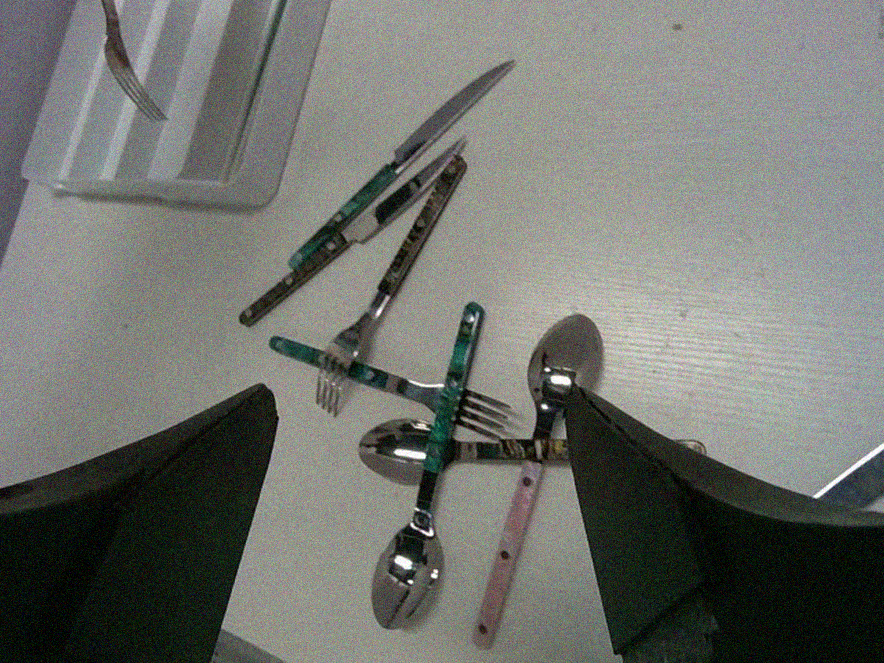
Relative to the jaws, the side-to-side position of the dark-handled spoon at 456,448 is 1.5 centimetres to the right.
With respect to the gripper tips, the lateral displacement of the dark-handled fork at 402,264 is 2.4 centimetres to the left.
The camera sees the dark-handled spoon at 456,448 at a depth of 35.3 centimetres.
